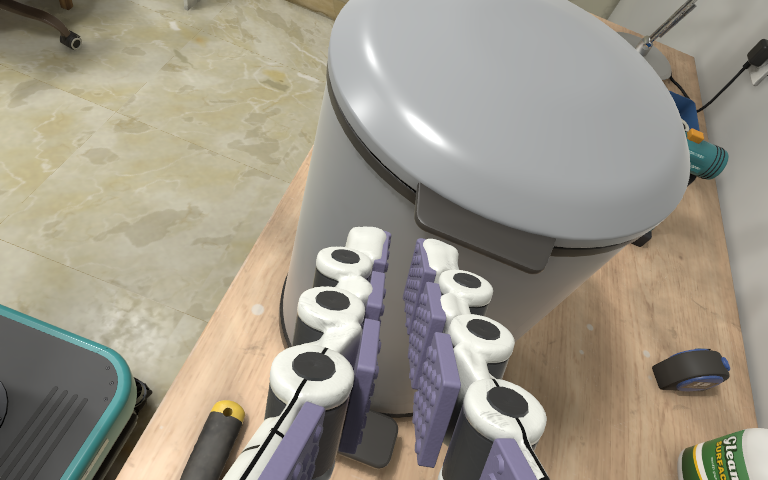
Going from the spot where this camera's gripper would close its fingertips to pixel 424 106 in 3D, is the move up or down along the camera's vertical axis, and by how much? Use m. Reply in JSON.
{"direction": "up", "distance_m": 0.085}

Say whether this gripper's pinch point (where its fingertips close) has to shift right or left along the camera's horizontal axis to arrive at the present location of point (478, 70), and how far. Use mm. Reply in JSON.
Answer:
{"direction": "right", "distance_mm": 48}

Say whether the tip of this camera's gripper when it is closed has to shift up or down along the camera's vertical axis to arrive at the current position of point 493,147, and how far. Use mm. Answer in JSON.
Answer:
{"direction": "up", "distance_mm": 63}

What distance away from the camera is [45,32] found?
194.4 centimetres

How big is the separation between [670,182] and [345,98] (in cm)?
19.4

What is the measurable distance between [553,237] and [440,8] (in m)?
0.157

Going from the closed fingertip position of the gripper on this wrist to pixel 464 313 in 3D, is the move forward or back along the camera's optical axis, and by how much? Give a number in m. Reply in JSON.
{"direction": "back", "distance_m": 0.025}

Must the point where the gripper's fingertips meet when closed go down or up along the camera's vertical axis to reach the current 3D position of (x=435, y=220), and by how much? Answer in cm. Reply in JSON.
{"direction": "up", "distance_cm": 2.5}

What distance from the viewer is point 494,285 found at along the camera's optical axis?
0.310 m

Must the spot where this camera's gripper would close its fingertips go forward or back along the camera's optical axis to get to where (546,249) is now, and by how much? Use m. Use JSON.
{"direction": "forward", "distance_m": 0.108}

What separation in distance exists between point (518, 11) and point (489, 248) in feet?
0.559

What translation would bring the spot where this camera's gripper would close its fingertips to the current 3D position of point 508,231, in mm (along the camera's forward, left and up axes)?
(108, -59, 19)

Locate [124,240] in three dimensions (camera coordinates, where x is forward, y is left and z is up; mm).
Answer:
(1544, 791, -2)

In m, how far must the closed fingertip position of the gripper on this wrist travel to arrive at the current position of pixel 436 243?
0.020

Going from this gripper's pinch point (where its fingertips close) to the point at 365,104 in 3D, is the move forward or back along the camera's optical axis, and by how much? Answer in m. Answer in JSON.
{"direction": "forward", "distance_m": 0.125}

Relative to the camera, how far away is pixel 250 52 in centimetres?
218.1

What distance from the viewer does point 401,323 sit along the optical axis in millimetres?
369

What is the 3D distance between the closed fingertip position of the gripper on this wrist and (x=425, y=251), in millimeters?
15

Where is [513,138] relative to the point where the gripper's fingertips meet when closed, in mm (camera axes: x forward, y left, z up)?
(116, -64, 68)

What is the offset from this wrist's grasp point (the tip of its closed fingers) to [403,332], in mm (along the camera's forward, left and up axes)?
(229, -11, -54)
